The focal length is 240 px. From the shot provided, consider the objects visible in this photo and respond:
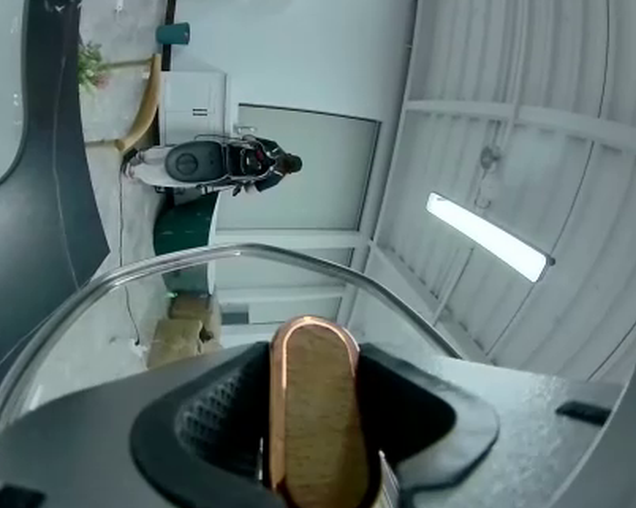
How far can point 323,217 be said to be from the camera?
3340 millimetres

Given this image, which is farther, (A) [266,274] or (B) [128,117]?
(A) [266,274]

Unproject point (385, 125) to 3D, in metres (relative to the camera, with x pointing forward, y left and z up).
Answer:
(2.754, -0.881, 1.644)

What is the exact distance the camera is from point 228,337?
3.86 metres

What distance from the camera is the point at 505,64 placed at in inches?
51.81

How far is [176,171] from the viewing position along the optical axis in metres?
1.58

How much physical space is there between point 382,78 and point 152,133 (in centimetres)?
263.0

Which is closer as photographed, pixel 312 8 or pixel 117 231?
pixel 117 231

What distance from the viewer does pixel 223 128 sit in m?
1.84

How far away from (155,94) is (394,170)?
9.071 ft

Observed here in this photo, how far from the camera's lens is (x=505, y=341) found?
1658mm

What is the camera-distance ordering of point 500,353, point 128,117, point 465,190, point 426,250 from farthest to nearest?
point 426,250 > point 465,190 > point 500,353 > point 128,117

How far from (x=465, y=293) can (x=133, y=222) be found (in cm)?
305.7

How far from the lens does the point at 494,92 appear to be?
59.27 inches

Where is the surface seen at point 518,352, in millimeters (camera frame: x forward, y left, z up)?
(1540, -1590, -818)

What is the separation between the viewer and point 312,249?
11.556 feet

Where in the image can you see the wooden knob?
[312,421]

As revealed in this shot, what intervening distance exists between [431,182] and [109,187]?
299.7 centimetres
